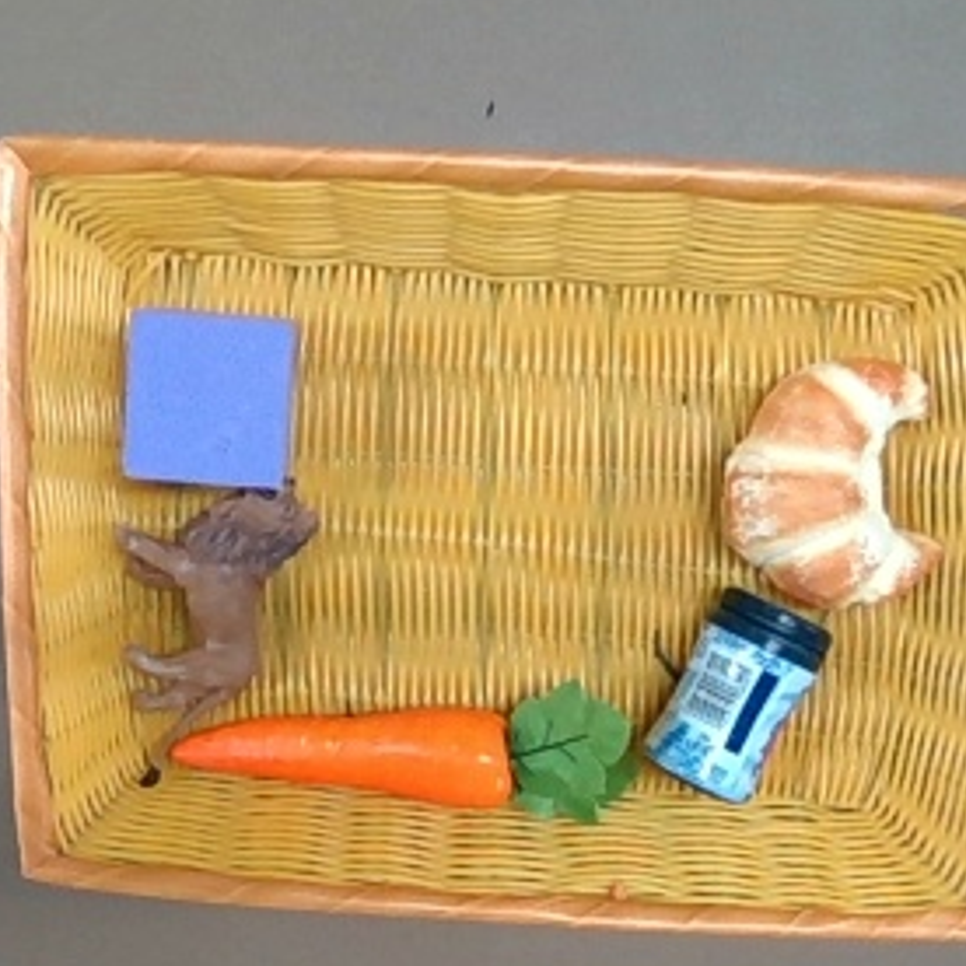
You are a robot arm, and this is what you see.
[INFO] straight-line distance the purple cube at x=215, y=393 to the yellow basket at x=526, y=187: 13cm
[INFO] the purple cube aperture needed: 6cm
